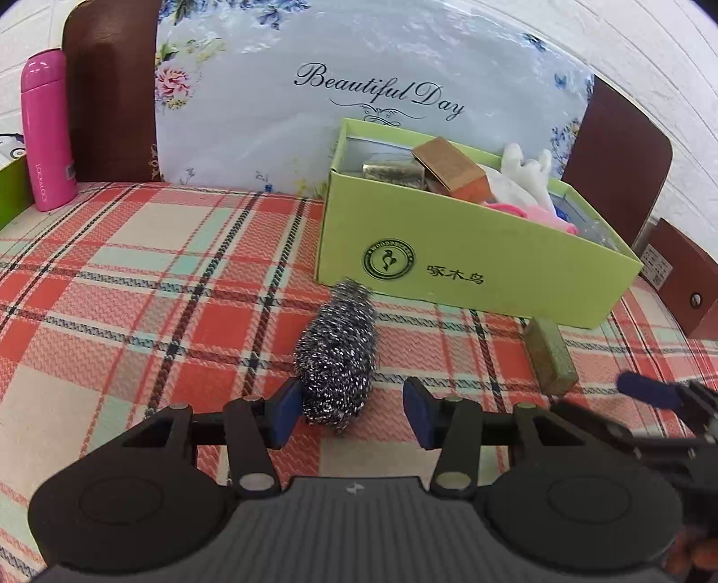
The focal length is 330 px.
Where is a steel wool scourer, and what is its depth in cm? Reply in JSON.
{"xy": [337, 359], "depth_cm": 14.4}
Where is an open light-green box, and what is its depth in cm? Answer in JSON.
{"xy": [471, 269], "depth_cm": 22.7}
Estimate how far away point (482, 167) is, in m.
0.29
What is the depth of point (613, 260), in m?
0.21
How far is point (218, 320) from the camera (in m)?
0.20
